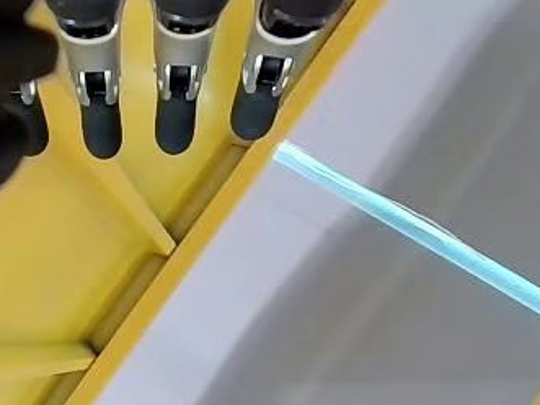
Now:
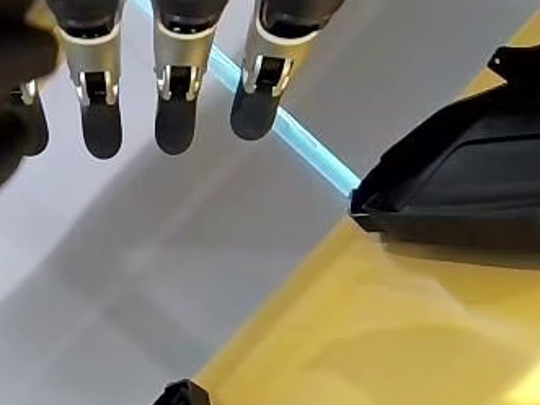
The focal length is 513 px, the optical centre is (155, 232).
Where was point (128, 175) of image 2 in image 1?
[275, 306]
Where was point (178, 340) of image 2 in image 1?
out of view
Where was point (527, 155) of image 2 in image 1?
out of view
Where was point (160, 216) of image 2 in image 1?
[316, 348]
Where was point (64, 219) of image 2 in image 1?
[210, 360]
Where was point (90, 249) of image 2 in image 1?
[242, 390]
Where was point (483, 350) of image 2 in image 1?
out of view
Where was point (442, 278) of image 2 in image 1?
out of view
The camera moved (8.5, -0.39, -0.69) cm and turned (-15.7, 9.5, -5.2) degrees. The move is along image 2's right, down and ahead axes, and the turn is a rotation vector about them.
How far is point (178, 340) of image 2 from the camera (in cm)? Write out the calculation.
In image 1: out of view, so can't triangulate
Depth: about 76.2 cm
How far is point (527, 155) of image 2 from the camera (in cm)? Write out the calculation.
In image 1: out of view, so can't triangulate
Depth: about 25.9 cm
